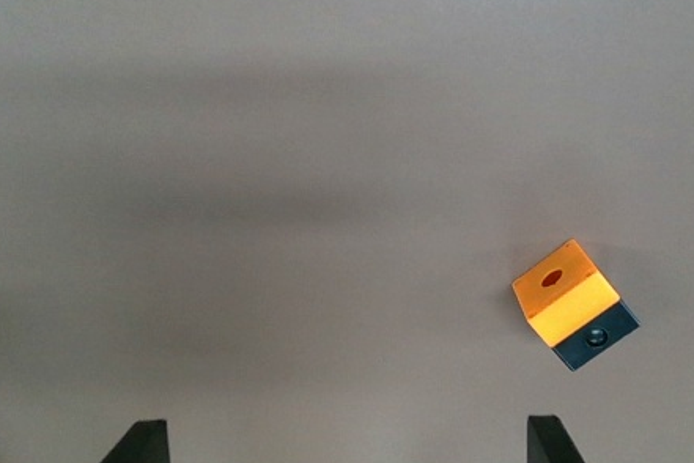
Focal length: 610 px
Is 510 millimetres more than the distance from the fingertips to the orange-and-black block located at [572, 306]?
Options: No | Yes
Yes
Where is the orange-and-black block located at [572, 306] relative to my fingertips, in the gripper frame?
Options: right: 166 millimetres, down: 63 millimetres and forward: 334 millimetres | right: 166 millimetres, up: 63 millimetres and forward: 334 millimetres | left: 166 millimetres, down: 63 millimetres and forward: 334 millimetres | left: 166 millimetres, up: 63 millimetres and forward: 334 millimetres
right: 166 millimetres, down: 63 millimetres and forward: 334 millimetres
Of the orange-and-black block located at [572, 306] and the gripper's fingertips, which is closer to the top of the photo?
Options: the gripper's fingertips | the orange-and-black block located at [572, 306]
the orange-and-black block located at [572, 306]
